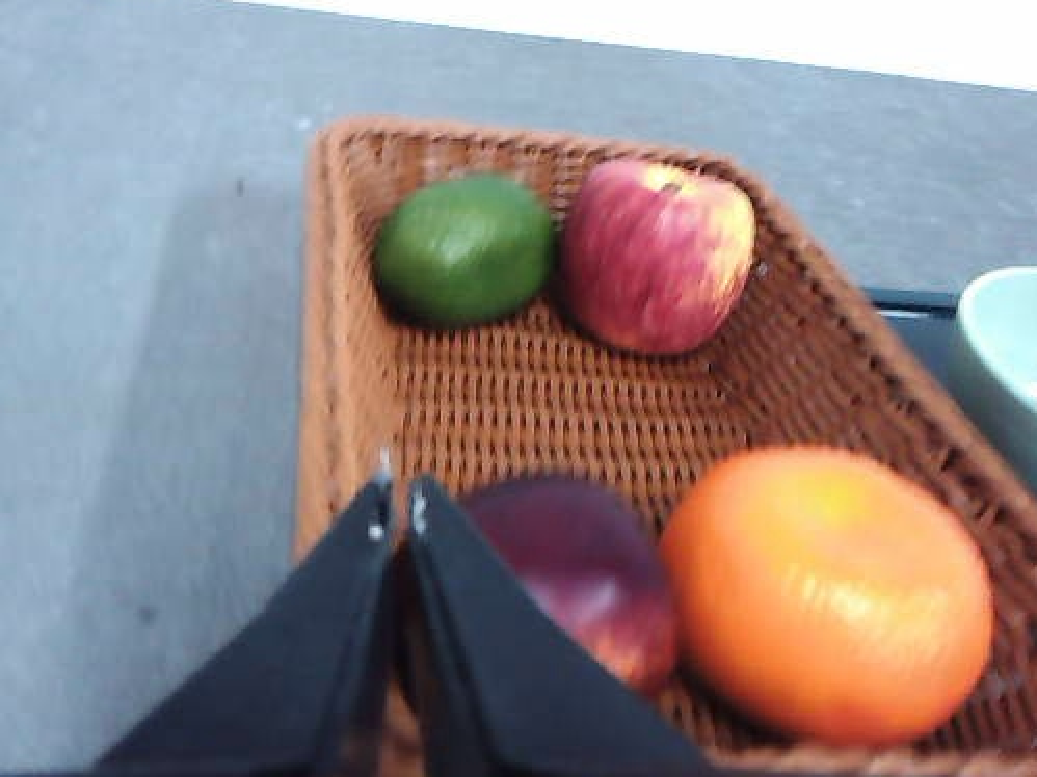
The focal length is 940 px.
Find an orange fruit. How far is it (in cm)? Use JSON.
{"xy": [830, 588], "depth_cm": 21.6}
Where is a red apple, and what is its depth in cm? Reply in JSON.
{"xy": [657, 252], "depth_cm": 33.8}
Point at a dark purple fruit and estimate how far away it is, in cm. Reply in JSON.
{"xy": [574, 572], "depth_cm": 20.7}
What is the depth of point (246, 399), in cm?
34.0
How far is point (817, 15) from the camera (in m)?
0.736
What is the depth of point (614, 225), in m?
0.345
